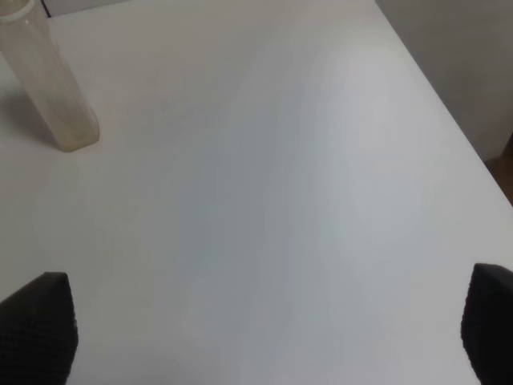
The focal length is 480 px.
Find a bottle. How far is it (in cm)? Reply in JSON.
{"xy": [33, 56], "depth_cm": 40.7}
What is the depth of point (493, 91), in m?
1.011
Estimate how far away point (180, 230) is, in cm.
41.1
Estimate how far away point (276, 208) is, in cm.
41.7
